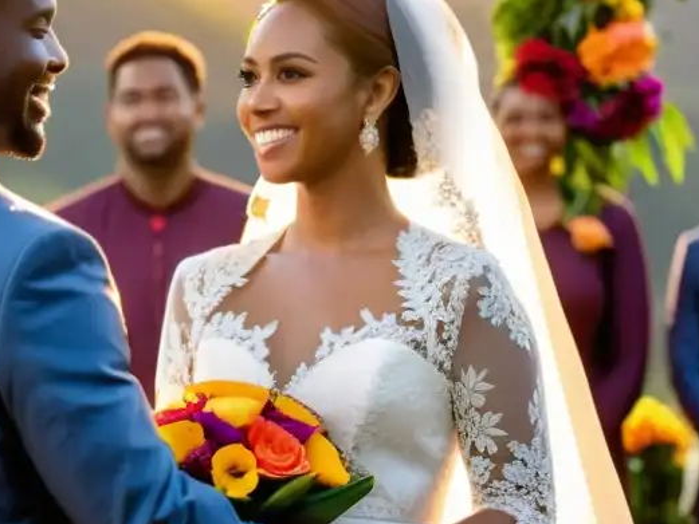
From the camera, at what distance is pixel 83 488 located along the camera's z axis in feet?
8.12

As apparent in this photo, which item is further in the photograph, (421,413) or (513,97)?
(513,97)

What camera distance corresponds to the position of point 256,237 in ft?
12.3

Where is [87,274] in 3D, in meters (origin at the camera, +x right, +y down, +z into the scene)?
(-0.37, 0.02, 2.54)

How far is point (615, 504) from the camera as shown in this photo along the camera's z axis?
3.81 m

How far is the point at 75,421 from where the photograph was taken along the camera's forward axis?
8.05 feet

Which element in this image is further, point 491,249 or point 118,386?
point 491,249

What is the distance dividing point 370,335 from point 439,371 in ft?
0.46

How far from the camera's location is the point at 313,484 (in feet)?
9.71

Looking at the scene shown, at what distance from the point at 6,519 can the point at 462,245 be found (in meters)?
1.18

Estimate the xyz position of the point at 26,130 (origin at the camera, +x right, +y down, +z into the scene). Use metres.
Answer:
(-0.47, -0.19, 2.65)

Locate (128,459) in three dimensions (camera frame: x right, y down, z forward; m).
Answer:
(-0.30, 0.27, 2.49)

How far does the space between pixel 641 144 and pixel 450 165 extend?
286 centimetres

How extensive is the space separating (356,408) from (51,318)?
0.92m

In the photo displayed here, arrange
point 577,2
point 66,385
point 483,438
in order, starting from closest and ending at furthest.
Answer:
1. point 66,385
2. point 483,438
3. point 577,2

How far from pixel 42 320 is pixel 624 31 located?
4.01m

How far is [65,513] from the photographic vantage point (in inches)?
104

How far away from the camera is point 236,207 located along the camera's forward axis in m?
6.33

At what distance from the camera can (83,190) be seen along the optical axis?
6584 millimetres

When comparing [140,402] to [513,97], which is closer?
[140,402]

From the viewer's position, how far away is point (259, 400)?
10.1 ft

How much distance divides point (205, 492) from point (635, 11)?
3934mm

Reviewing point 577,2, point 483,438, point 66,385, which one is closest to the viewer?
point 66,385
